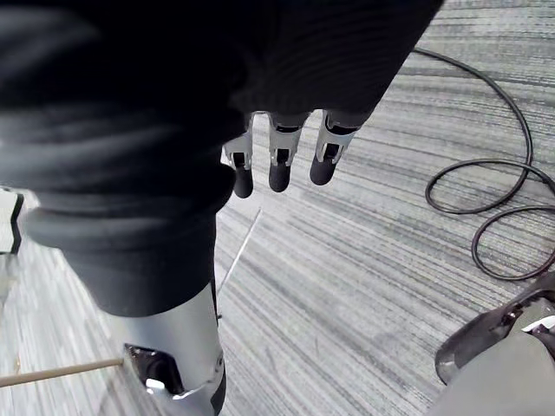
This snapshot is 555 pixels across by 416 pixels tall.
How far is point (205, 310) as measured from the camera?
0.230 ft

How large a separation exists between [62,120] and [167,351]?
0.177 feet

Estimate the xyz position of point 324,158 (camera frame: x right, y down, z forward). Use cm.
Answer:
(3.5, -3.8, 16.4)

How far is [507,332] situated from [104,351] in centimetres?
101.9

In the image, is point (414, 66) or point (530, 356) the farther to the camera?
point (414, 66)

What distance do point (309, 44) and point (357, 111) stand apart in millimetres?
51

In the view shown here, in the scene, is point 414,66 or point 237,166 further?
point 414,66

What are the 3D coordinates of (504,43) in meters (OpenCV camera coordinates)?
(0.328, -0.245, 0.358)

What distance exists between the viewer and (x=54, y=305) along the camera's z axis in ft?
4.016

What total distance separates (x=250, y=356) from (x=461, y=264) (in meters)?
0.391

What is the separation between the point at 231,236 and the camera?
606 mm

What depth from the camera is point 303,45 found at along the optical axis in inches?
2.50

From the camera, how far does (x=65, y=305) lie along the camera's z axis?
3.729 ft

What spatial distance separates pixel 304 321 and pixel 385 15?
1.506ft

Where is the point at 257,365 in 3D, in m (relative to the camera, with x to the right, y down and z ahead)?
(-0.021, 0.274, 0.497)

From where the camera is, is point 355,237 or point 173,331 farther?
point 355,237

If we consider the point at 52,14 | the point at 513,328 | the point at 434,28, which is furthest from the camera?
the point at 434,28

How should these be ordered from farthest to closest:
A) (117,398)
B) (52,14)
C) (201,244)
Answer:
1. (117,398)
2. (201,244)
3. (52,14)

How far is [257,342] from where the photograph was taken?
508 mm

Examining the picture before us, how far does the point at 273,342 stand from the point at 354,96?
18.90 inches

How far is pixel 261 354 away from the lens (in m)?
0.497

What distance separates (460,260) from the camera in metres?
0.348

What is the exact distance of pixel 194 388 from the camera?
0.073 meters
